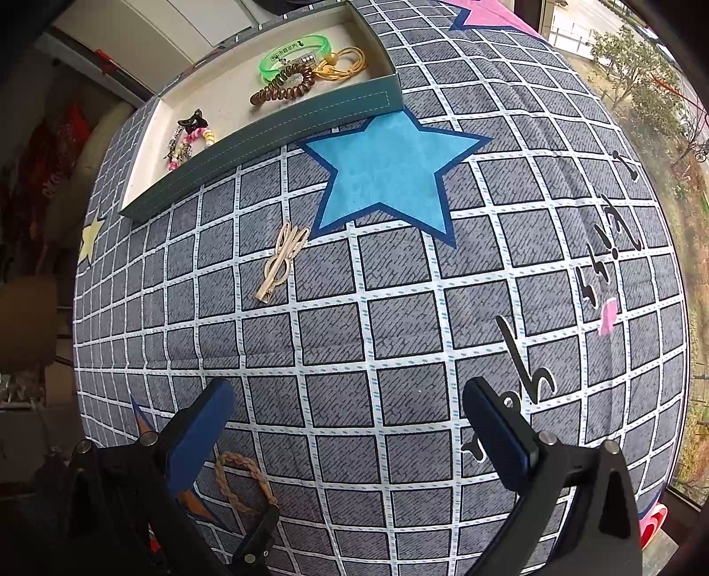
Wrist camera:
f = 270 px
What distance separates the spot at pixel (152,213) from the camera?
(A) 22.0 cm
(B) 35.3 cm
(A)
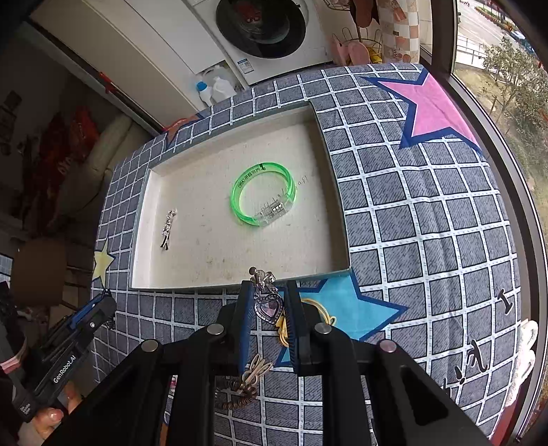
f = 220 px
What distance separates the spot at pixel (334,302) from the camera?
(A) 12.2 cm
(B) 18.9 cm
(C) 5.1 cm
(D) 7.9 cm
(B)
